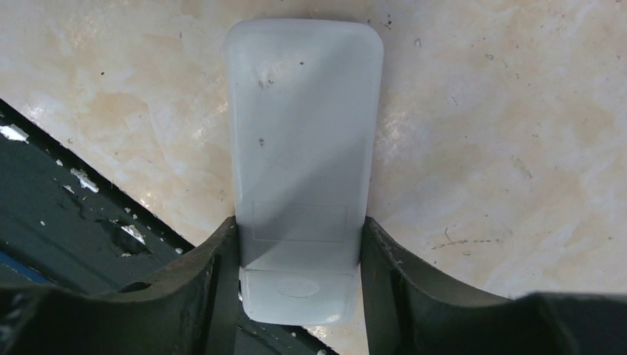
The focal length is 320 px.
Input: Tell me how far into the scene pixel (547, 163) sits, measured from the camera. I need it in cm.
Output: ~14.0 cm.
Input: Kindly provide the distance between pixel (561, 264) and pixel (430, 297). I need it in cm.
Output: ~14.5 cm.
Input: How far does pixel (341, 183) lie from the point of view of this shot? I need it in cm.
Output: ~12.2 cm.
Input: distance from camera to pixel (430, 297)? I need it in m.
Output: ~0.062 m.
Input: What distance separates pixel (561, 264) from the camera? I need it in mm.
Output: ~161 mm.
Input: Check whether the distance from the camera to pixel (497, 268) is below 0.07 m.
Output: No.
